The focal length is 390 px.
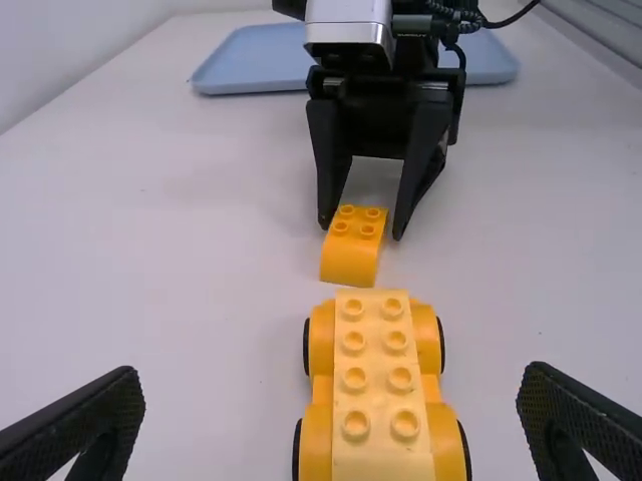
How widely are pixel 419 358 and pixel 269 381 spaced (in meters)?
0.073

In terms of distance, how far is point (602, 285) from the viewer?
217 mm

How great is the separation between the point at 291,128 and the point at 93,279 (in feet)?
0.727

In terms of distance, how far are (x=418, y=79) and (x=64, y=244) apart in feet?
0.858

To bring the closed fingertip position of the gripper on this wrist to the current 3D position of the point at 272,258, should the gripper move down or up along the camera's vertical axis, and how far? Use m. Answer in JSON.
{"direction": "up", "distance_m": 0.026}

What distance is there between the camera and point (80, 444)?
7.2 cm

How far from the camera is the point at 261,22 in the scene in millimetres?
705

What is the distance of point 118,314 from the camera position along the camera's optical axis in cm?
22.1

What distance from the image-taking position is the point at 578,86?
16.46 inches

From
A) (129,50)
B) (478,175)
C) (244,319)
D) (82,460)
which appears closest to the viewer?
(82,460)

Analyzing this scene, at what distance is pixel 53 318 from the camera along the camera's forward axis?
0.728ft

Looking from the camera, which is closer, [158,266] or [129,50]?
[158,266]

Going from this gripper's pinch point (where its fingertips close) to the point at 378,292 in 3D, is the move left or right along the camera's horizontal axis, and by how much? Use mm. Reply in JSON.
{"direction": "right", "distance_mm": 21}

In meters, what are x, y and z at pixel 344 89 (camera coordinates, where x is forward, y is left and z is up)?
(0.245, -0.009, 0.097)

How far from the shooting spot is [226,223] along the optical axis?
0.908 feet

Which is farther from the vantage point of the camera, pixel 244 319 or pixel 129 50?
pixel 129 50

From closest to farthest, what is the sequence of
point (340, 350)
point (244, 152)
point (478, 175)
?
1. point (340, 350)
2. point (478, 175)
3. point (244, 152)

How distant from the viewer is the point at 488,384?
0.178 meters

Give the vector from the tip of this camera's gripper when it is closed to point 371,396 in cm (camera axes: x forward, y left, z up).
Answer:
(4.0, -1.4, -1.8)

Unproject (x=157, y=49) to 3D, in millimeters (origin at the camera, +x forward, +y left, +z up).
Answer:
(613, 271, 308)

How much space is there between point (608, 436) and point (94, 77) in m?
0.647

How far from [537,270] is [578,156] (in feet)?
0.481

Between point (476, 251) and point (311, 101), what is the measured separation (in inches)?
5.48

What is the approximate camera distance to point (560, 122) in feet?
1.180

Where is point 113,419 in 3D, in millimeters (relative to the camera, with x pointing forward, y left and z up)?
(83, 46, -37)

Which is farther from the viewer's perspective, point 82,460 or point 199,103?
point 199,103

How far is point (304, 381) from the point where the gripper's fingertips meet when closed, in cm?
9.5
